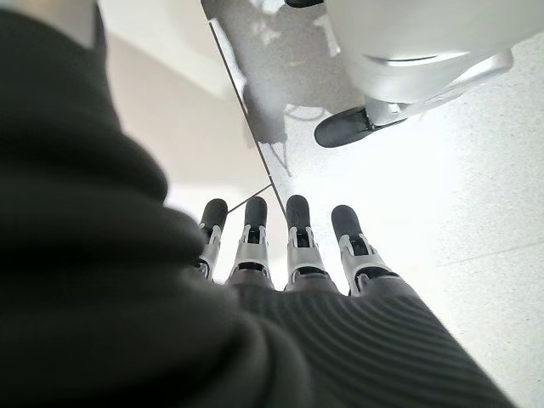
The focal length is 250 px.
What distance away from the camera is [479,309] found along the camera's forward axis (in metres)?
0.55

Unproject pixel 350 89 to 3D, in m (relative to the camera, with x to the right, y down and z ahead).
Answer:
(0.209, -0.242, 0.527)

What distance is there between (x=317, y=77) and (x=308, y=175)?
0.21 metres

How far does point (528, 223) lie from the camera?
0.48m

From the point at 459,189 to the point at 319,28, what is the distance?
43.6cm

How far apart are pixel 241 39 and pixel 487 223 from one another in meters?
0.65

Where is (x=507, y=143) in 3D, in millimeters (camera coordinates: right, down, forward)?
(485, -118, 465)

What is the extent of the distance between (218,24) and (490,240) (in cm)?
74.8

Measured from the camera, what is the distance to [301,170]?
594mm

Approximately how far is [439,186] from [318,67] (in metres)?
0.35

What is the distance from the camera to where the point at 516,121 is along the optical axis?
17.81 inches

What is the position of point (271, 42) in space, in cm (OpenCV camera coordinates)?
(4.7, -35.6, 55.0)

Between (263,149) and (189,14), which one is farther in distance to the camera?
(263,149)

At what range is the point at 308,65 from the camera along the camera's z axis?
0.54 m

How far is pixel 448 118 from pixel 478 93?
6.0 centimetres

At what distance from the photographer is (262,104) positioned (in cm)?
58.5

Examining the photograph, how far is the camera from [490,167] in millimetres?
485

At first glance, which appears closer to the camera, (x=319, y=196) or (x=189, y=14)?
(x=189, y=14)

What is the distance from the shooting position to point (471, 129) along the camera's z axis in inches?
18.90

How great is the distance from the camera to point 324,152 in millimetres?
571
